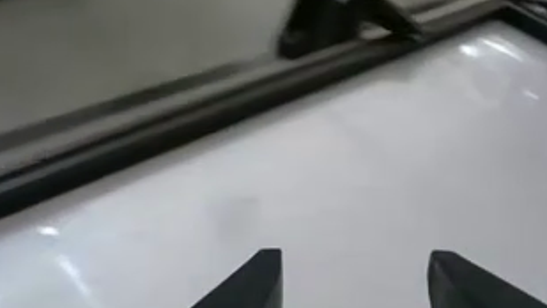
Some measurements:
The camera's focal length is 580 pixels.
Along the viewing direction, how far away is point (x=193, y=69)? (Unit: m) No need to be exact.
1.91 m.
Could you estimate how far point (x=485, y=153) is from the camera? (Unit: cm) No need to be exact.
40 cm.
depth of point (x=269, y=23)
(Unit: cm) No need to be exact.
216 cm.
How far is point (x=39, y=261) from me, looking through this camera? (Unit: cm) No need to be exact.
31 cm.
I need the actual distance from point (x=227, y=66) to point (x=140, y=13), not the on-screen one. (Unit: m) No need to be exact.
0.46 m.
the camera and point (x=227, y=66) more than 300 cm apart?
No.
